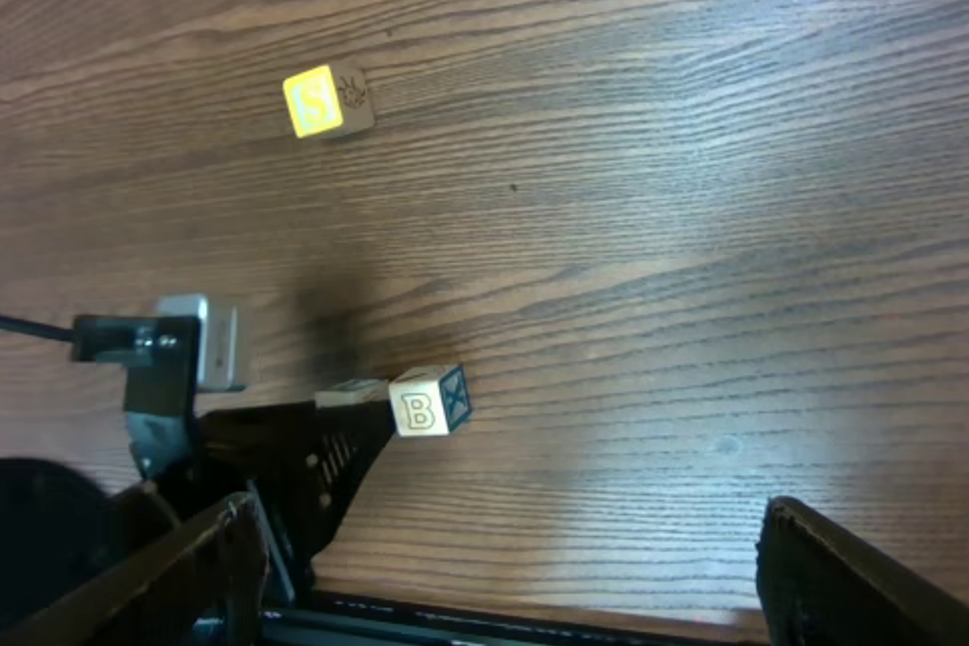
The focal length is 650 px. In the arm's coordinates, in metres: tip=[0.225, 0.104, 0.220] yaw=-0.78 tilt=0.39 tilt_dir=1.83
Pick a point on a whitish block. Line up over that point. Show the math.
Whitish block: pixel (430, 388)
Where the gripper would land: (675, 260)
Gap right in the picture ~ -0.115 m
Gap up in the picture ~ -0.069 m
Picture right, in the arm's axes = (cos(yaw), sin(yaw)) = (cos(-0.78), sin(-0.78)) = (0.711, -0.703)
Picture up, in the arm's axes = (-sin(yaw), cos(yaw)) = (0.703, 0.711)
Move = gap right * picture right + gap up * picture up = -0.115 * (0.711, -0.703) + (-0.069) * (0.703, 0.711) = (-0.130, 0.032) m
New position = tip + move = (0.225, 0.104) + (-0.130, 0.032) = (0.095, 0.136) m
Distance to move = sqrt((-0.130)**2 + 0.032**2) = 0.134 m
Lined up before the move (within 0.02 m)? 0.134 >= 0.02, so no
